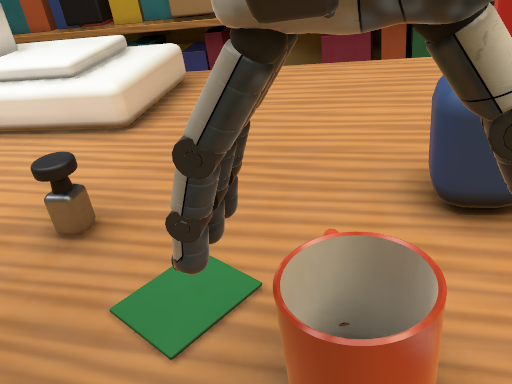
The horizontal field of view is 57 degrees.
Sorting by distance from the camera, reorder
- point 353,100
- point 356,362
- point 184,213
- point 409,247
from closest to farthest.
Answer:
point 184,213
point 356,362
point 409,247
point 353,100

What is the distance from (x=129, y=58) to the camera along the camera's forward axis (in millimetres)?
876

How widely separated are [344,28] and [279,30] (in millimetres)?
20

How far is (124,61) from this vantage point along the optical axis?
0.860 metres

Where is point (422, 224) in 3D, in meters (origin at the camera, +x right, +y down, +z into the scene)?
(0.158, 0.031, 0.448)

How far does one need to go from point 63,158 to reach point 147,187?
12.7 centimetres

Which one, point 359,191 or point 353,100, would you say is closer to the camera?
point 359,191

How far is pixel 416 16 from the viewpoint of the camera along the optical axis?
138 millimetres

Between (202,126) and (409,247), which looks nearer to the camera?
(202,126)

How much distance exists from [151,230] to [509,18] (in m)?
0.379

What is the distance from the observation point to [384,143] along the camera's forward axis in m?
0.610

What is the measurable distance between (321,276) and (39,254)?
326mm

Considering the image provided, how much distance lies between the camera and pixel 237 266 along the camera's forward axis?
42.9cm

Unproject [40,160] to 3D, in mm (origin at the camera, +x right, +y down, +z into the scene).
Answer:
(-221, -32, 485)

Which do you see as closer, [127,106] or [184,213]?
[184,213]

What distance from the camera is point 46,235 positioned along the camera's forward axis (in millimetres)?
520

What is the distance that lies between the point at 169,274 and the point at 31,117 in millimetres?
526

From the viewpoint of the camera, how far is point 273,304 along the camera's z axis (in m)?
0.381

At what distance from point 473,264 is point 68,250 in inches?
15.19

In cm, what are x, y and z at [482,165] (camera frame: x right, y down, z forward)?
(19.9, -2.3, 41.5)

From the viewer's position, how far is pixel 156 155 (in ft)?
2.203

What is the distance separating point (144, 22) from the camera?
232.3 cm

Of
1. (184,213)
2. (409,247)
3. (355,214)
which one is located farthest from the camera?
(355,214)
